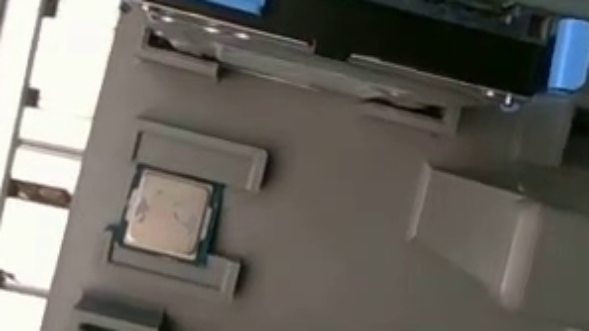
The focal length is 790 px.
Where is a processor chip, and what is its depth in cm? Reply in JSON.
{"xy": [167, 209], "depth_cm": 32.5}
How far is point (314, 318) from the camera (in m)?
0.34
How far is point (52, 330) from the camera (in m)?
0.33
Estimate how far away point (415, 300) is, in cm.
33.6
